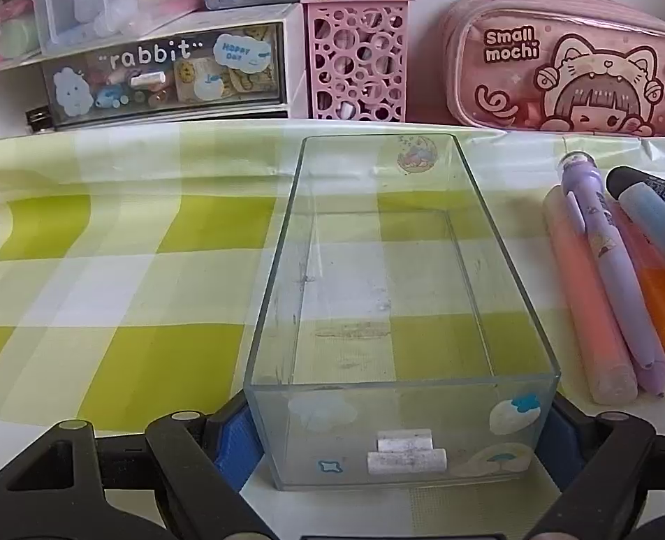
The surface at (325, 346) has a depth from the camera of 19.0 centimetres.
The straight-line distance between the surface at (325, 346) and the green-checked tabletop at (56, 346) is 11.5 centimetres.
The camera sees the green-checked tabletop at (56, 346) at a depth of 19.8 centimetres.
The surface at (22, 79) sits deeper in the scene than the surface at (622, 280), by 11.8 centimetres.
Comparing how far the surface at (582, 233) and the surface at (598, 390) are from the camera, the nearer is the surface at (598, 390).
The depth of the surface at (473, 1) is 34.0 centimetres.
